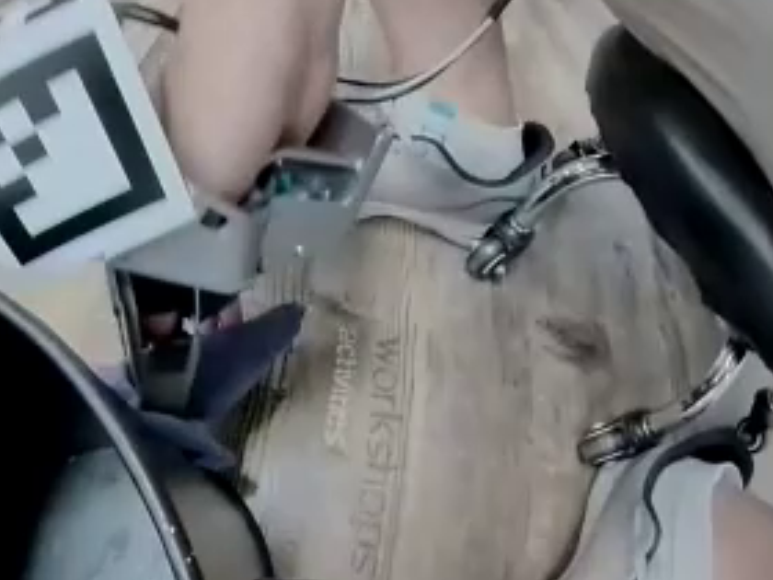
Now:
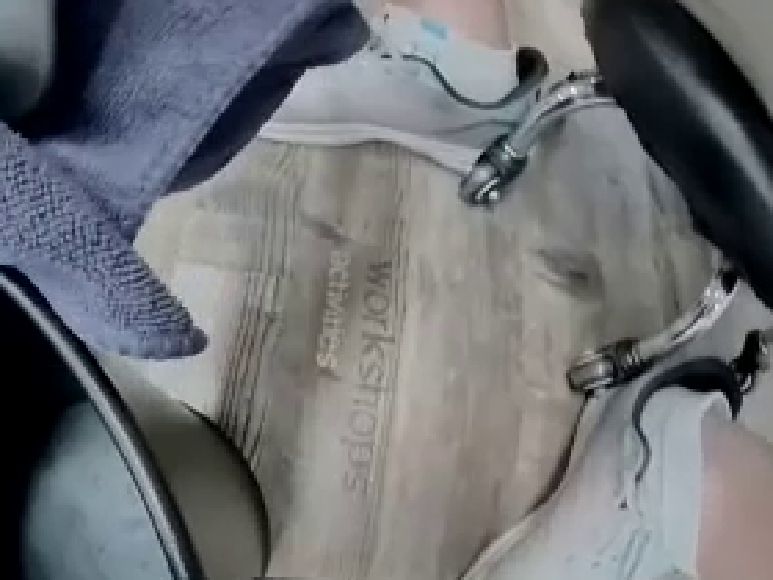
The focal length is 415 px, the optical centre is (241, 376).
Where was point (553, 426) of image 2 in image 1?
[563, 501]
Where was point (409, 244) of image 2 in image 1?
[417, 320]
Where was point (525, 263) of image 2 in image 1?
[533, 337]
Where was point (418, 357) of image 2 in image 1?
[426, 435]
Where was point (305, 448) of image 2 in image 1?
[312, 529]
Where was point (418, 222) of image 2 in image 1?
[425, 297]
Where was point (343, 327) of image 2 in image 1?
[351, 405]
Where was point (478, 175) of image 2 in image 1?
[485, 250]
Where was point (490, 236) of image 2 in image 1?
[497, 310]
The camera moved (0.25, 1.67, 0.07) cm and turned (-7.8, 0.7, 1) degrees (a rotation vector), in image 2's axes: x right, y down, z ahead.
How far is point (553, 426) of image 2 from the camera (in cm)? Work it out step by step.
In image 1: (563, 501)
Lens distortion: too large to triangulate
Estimated depth ≈ 29.5 cm
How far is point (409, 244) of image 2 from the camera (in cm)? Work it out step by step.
In image 1: (417, 320)
Lens distortion: too large to triangulate
Estimated depth ≈ 34.0 cm
